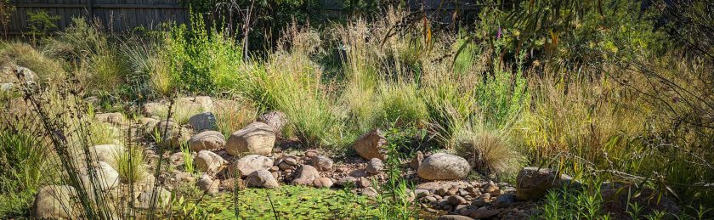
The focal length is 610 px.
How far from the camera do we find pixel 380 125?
5859mm

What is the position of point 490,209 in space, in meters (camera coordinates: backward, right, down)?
(-3.84, 0.83, 0.62)

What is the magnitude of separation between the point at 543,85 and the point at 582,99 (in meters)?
0.95

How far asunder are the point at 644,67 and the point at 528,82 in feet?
8.76

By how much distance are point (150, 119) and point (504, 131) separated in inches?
142

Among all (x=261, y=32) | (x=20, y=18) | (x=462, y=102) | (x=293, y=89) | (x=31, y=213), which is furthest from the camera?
(x=20, y=18)

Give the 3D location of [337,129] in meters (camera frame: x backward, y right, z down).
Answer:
(-5.74, -0.19, 0.18)

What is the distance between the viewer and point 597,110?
14.6 feet

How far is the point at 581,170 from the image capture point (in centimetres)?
372

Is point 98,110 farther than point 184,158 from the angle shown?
Yes

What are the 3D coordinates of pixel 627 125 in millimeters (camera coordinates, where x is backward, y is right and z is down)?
(-4262, 1882, 106)

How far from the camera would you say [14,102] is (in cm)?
612

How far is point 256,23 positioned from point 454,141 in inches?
235

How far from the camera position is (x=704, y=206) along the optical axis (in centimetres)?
293

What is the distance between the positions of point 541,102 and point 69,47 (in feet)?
23.8

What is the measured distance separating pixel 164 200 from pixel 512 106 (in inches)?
115

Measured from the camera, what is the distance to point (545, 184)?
373 centimetres

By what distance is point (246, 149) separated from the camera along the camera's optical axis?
5.21 meters

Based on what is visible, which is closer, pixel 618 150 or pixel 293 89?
pixel 618 150

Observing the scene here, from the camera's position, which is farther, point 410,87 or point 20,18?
point 20,18

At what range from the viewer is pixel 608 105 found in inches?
170

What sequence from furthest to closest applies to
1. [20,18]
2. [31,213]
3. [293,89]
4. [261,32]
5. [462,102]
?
[20,18] > [261,32] > [293,89] > [462,102] > [31,213]

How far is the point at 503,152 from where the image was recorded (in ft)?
15.6
